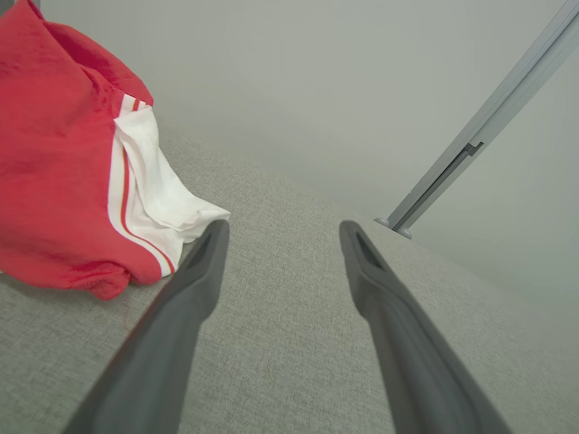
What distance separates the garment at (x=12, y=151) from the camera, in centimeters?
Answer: 16 centimeters
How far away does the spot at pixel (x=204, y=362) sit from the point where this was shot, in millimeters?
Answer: 183 millimeters
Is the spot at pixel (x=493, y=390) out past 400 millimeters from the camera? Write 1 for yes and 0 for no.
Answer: 0
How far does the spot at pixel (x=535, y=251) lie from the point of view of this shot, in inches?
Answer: 28 inches
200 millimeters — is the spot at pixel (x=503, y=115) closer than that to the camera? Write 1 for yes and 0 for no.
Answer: 0
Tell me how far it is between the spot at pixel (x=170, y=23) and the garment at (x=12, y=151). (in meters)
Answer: 0.58 meters
